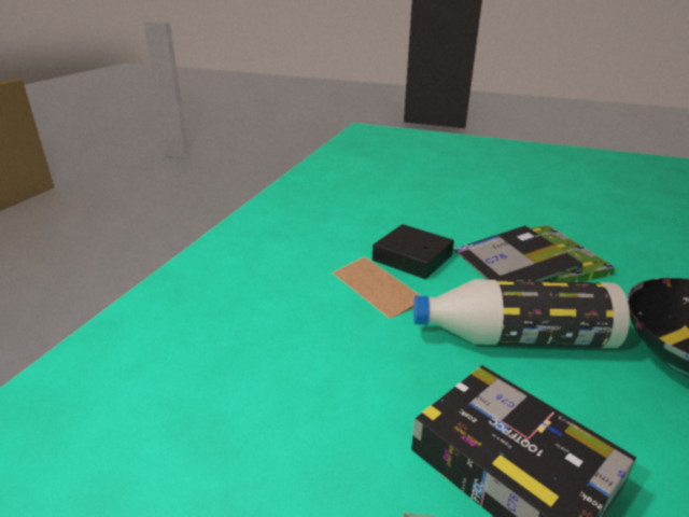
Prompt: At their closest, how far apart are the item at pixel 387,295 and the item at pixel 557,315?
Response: 35 mm.

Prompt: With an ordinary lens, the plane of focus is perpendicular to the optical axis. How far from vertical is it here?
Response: 30°.

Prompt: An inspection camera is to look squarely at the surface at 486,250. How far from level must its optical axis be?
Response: 81°.

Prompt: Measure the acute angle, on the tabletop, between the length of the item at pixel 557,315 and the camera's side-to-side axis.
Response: 2°.

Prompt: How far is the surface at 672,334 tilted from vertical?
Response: 89°.

